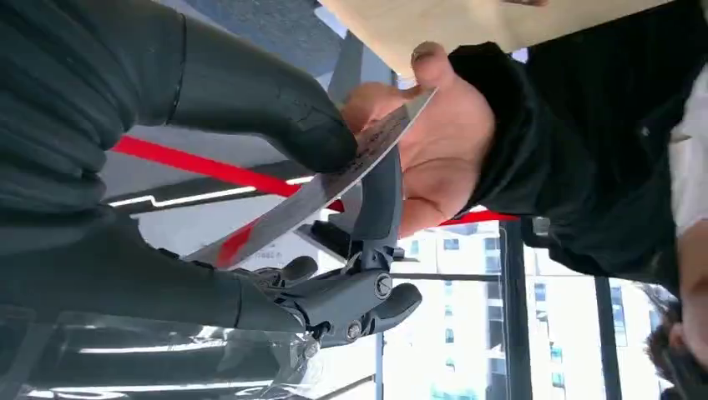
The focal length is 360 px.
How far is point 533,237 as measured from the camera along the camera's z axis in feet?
3.267

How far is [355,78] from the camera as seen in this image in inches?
54.13

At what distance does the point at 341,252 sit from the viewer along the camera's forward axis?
1166 mm
